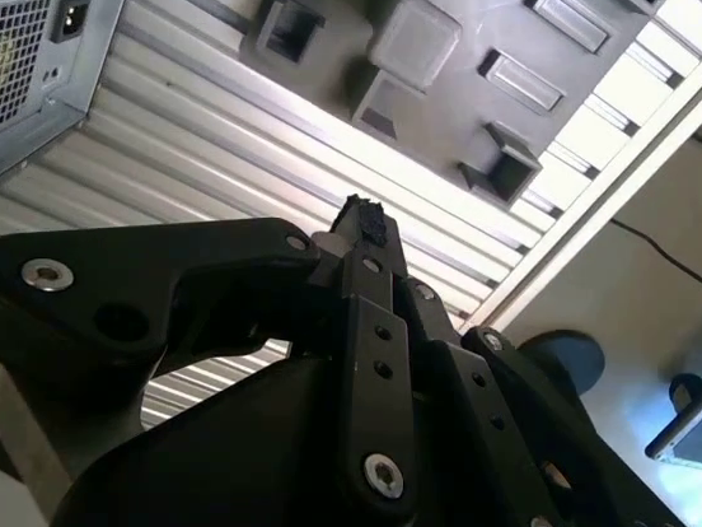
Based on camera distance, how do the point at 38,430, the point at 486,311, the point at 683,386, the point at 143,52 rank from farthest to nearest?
1. the point at 683,386
2. the point at 486,311
3. the point at 143,52
4. the point at 38,430

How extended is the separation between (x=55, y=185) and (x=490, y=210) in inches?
12.99

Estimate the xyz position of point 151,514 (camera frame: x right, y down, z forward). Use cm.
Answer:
(-2.1, 2.6, 5.4)

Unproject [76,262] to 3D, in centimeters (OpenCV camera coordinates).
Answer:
(-4.0, 0.0, 7.3)

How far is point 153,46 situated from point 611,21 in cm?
29.1

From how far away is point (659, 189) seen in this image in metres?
1.282

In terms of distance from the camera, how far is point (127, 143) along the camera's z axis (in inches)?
13.93

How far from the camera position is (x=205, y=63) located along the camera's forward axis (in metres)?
0.325

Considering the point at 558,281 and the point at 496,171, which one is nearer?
the point at 496,171

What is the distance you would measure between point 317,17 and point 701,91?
272 millimetres

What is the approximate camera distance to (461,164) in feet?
1.185

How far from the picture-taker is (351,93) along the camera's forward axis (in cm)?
32.7

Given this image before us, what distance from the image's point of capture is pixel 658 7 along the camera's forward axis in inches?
11.19

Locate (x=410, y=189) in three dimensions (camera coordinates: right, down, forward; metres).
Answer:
(0.045, -0.057, 0.380)

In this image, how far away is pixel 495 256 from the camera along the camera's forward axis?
41.7 centimetres

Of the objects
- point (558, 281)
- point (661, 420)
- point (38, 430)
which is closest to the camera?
point (38, 430)

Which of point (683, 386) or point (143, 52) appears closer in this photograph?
point (143, 52)

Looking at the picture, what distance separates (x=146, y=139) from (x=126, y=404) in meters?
0.322

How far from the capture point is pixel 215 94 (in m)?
0.337

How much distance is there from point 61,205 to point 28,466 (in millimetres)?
366

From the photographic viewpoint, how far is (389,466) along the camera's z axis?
0.213 feet

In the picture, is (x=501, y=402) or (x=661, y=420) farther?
(x=661, y=420)

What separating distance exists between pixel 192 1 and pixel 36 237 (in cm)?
28.5
